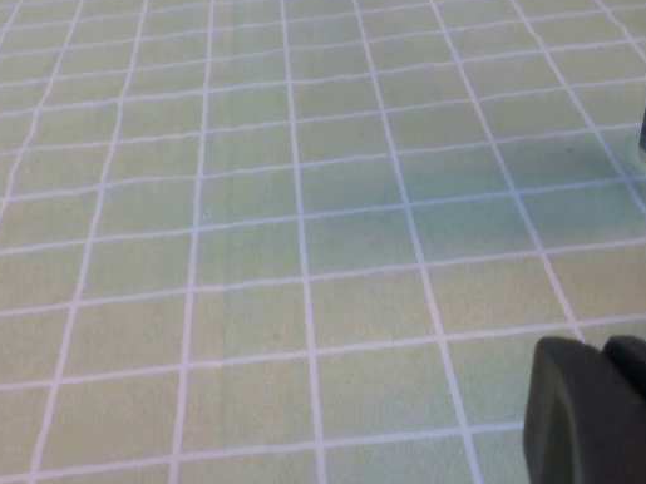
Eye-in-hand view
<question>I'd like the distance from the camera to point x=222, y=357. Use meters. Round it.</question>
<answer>Roughly 0.28 meters.</answer>
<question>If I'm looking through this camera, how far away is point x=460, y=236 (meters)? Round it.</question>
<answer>Somewhere near 0.31 meters.</answer>
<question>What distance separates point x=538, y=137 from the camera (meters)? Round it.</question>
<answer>0.36 meters or so.</answer>
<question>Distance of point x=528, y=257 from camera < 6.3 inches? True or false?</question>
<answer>false</answer>
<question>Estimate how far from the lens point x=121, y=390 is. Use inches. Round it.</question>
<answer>I'd say 11 inches.</answer>
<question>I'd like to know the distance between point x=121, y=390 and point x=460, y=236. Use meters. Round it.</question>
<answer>Roughly 0.15 meters in a straight line.</answer>
